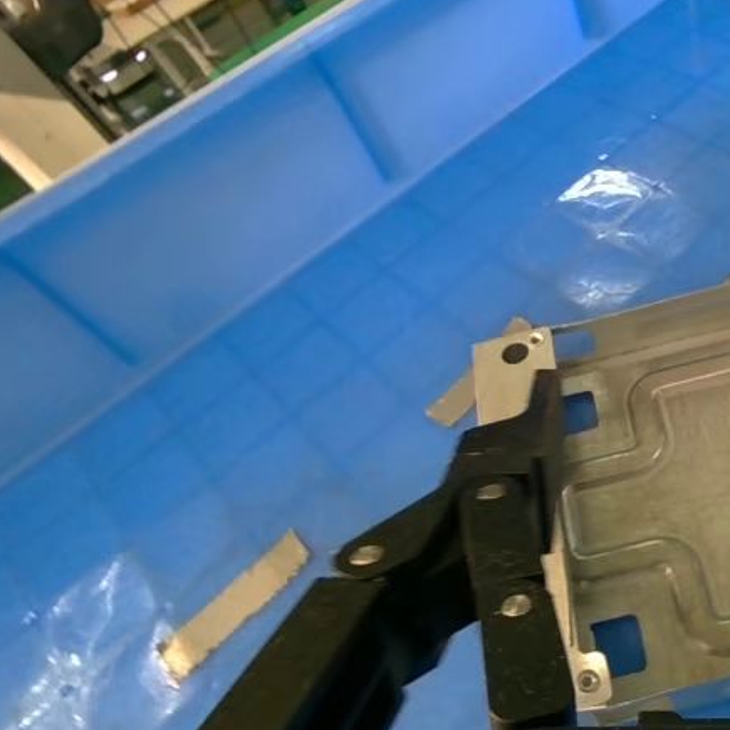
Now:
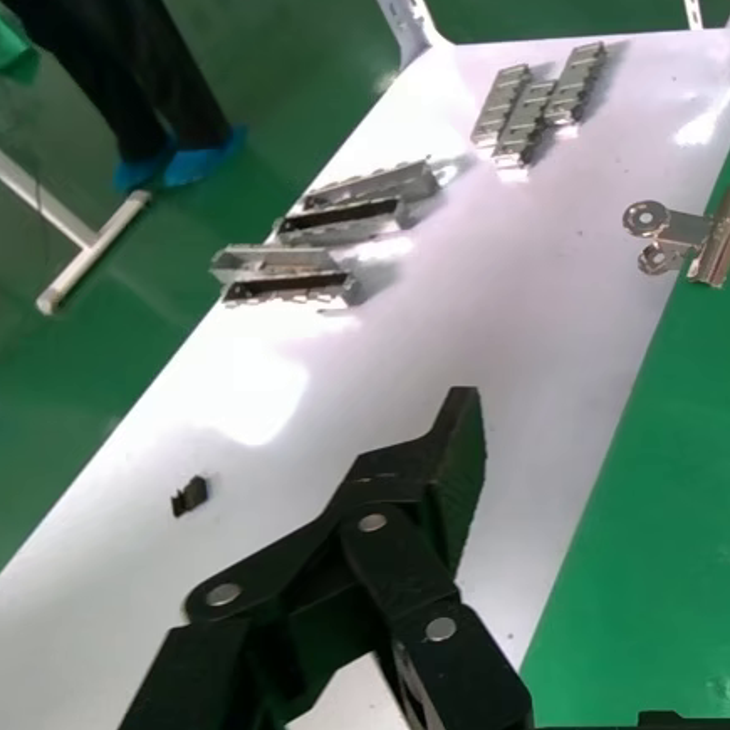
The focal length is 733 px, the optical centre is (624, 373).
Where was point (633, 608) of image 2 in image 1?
out of view
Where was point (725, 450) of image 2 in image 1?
out of view
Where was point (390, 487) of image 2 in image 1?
on the gripper
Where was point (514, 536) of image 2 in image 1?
out of view
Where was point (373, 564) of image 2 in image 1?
on the gripper
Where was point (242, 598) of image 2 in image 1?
on the gripper
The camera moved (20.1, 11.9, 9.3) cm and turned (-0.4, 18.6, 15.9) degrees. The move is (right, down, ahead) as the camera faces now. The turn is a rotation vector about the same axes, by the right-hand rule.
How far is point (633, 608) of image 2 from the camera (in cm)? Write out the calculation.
Match in image 1: out of view, so can't triangulate
Estimated depth ≈ 27.4 cm
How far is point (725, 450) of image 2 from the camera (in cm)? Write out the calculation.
Match in image 1: out of view, so can't triangulate
Estimated depth ≈ 30.5 cm
